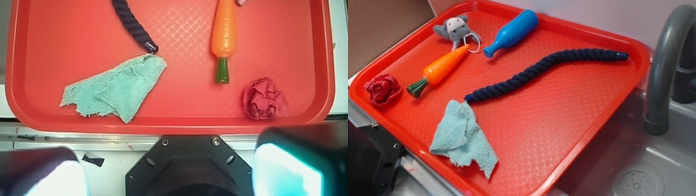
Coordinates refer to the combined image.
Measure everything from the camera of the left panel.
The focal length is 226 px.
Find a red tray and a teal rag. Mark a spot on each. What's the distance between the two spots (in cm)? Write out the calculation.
Red tray: pixel (13, 39), depth ≈ 26.6 cm
Teal rag: pixel (116, 90), depth ≈ 26.3 cm
Offset across the image ≈ 14.4 cm
Depth offset = 26.6 - 26.3 = 0.3 cm
Total distance = sqrt(offset across the image^2 + depth offset^2) = sqrt(14.4^2 + 0.3^2) = 14.4 cm
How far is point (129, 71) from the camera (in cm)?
26.5
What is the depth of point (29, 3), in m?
0.28
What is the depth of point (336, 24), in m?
0.29
